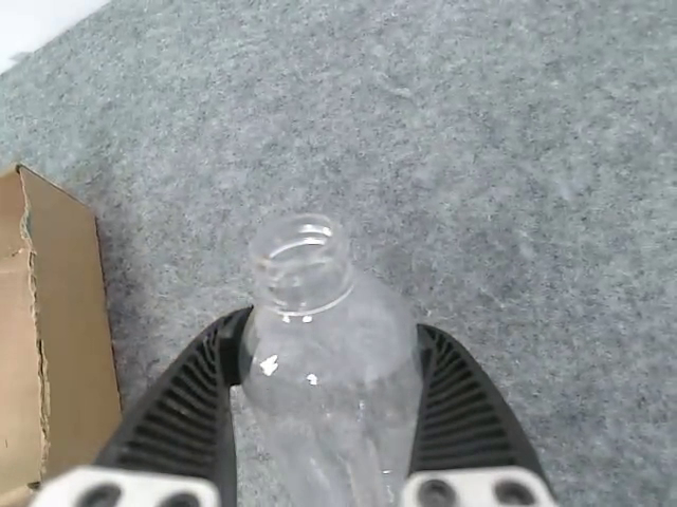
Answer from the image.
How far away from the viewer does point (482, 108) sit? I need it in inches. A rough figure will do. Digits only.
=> 10
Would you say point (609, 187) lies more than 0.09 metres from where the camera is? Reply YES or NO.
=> YES.
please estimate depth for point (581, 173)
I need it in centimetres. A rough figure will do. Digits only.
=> 22
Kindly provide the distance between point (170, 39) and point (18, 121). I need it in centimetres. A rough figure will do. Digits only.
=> 13
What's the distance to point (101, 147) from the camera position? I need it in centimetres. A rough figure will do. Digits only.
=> 31
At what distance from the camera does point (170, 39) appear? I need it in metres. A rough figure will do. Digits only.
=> 0.34
